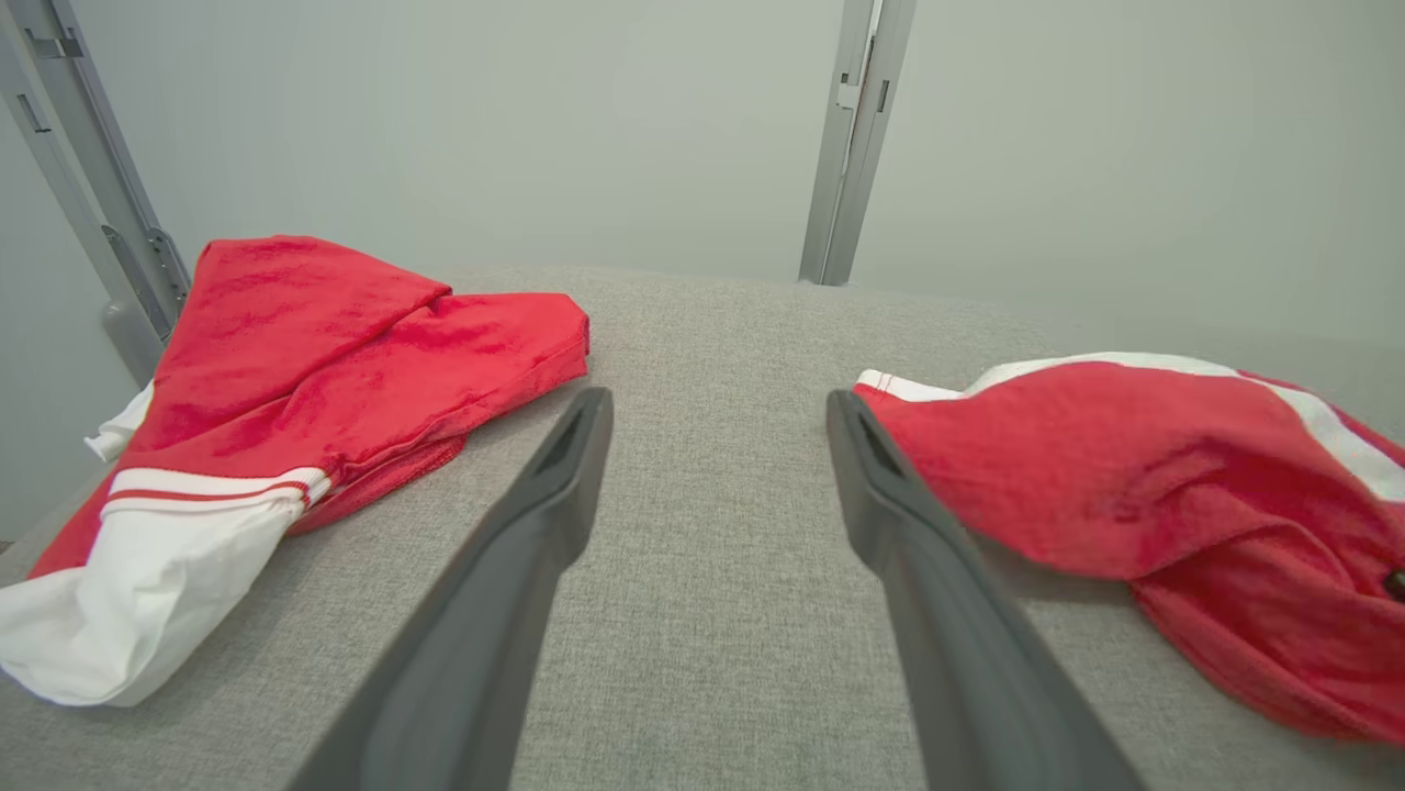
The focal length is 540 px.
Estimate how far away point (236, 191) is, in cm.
73.4
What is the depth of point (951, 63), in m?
0.61
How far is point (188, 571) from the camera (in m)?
0.15
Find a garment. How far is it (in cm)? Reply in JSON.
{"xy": [1158, 470], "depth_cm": 18.1}
